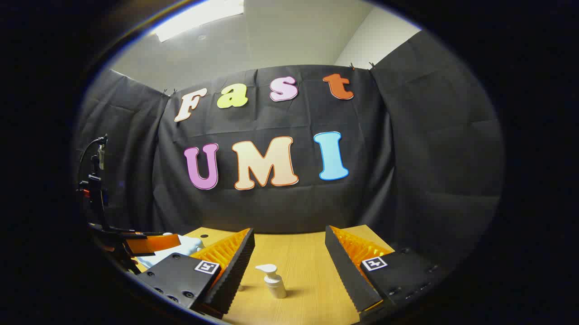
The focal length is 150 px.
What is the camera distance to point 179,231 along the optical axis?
818 millimetres

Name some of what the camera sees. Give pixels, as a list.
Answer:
- suitcase (187, 246)
- white pump bottle (274, 282)

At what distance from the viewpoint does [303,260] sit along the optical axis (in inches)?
20.61

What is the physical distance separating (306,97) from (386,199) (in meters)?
0.953

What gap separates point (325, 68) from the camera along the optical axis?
37.24 inches

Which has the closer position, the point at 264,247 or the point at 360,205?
the point at 264,247

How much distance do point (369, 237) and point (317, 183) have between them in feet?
1.532

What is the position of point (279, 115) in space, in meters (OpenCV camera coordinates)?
(-0.065, -0.388, 0.897)

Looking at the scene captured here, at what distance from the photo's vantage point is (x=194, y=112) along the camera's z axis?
0.918 m

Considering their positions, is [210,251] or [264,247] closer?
[210,251]

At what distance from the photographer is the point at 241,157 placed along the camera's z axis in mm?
857

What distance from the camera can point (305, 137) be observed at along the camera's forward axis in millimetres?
864

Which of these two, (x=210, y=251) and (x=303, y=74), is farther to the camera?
(x=303, y=74)

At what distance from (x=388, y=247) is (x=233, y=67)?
2.709m

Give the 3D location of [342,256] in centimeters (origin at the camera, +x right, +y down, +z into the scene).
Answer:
(4.4, 8.4, 9.3)

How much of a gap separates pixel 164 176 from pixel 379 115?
5.619 feet

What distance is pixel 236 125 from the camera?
89.3 cm

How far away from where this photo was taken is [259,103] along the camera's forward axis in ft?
3.023
